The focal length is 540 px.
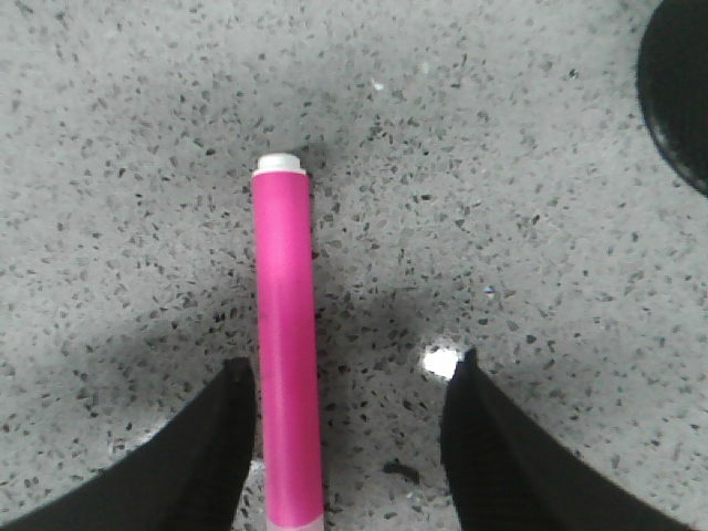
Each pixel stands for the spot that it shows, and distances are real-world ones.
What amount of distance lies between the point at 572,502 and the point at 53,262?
14.2 centimetres

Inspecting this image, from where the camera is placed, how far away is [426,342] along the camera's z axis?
158mm

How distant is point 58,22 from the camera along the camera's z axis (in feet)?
0.518

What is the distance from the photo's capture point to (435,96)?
0.163 meters

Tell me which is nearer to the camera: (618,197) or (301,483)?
(301,483)

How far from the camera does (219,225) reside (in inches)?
6.17

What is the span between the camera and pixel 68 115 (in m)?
0.156

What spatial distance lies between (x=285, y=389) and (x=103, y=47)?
0.110 metres

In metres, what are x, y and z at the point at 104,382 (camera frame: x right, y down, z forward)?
(-0.069, 0.038, 0.152)

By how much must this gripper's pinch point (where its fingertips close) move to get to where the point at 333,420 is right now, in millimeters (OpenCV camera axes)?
(-6, 17, 39)

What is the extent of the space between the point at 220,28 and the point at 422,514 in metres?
0.151

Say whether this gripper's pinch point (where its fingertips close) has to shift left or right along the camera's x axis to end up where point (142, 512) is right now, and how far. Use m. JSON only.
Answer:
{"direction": "left", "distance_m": 0.024}

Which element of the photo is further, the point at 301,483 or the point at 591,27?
the point at 591,27

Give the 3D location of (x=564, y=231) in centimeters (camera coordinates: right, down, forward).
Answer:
(6.2, -0.4, 16.3)

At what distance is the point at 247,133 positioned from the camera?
0.521 ft

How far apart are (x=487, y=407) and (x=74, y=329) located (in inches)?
4.58

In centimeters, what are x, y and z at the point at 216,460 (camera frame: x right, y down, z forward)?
(-2.1, 3.3, 8.4)

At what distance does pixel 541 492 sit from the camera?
0.070 m

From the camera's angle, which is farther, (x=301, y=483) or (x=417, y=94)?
(x=417, y=94)

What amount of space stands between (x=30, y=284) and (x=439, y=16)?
141 millimetres

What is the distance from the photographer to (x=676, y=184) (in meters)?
0.166

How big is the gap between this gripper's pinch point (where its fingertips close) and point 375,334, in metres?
0.042

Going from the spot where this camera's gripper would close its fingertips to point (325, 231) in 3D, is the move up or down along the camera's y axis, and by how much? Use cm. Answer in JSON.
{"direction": "up", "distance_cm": 3.6}

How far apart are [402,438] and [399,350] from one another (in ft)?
0.081

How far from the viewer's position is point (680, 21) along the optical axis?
15.7 cm
